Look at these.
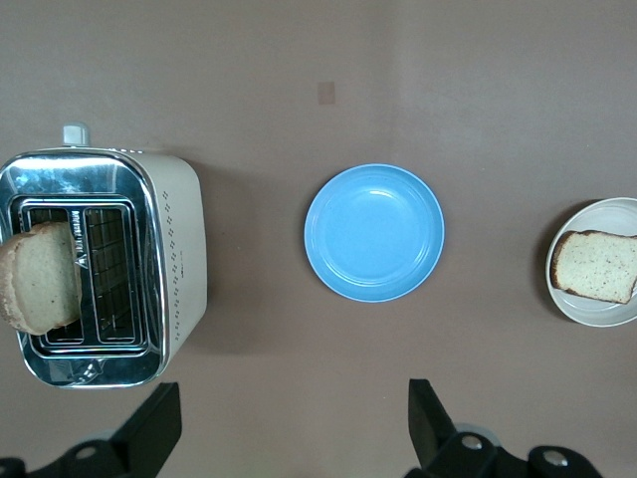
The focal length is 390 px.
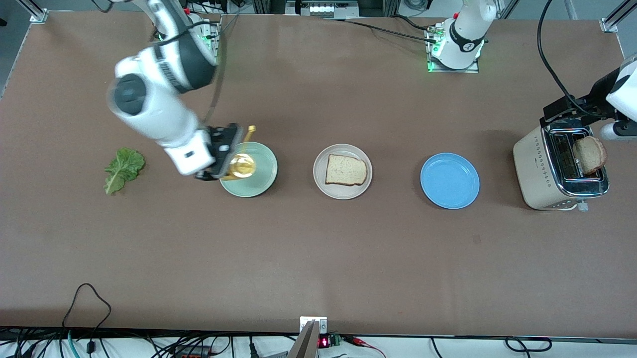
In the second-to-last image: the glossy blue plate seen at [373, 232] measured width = 0.201 m.
